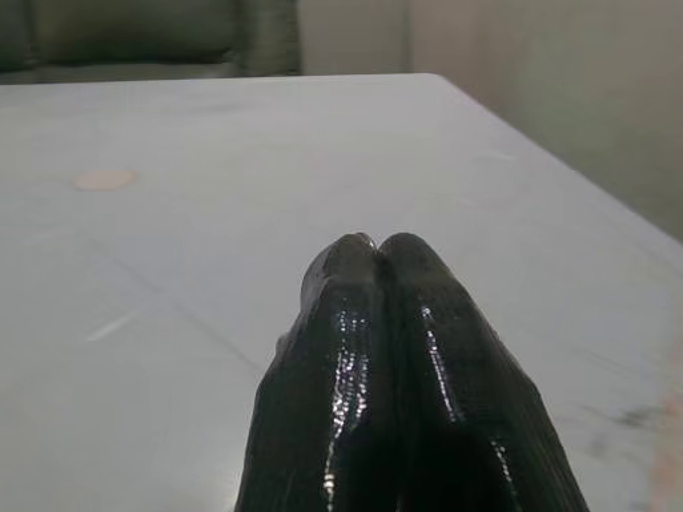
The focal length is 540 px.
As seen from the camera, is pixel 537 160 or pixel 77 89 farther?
pixel 77 89

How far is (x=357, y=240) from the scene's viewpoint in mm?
103

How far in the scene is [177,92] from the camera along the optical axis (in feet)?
2.771

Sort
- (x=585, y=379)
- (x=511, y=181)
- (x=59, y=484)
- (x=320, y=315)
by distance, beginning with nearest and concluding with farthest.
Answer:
(x=320, y=315) → (x=59, y=484) → (x=585, y=379) → (x=511, y=181)

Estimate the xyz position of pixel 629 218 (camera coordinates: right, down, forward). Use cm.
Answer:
(19.6, -2.6, 37.4)

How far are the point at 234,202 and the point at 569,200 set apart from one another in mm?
245

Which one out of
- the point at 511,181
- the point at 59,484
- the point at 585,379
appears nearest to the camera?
the point at 59,484

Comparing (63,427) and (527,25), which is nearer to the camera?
(63,427)

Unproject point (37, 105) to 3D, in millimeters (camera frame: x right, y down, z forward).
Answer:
(-468, -232, 814)

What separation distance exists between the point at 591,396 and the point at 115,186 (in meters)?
0.352

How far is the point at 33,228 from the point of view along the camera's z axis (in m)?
0.348

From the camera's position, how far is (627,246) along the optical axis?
0.334 metres

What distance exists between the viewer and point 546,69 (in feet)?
2.851

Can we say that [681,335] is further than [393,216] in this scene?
No

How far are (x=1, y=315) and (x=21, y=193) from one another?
0.170 m

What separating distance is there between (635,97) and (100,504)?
2.751 ft

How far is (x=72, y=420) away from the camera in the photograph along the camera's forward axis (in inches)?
8.05

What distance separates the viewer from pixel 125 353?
24.0cm

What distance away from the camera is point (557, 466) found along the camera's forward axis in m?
0.062

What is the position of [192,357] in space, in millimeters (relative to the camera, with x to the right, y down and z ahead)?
(-65, 44, 239)

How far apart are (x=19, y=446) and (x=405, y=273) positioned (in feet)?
0.589

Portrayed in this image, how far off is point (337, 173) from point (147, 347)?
0.242 meters

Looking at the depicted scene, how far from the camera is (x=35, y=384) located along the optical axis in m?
0.221
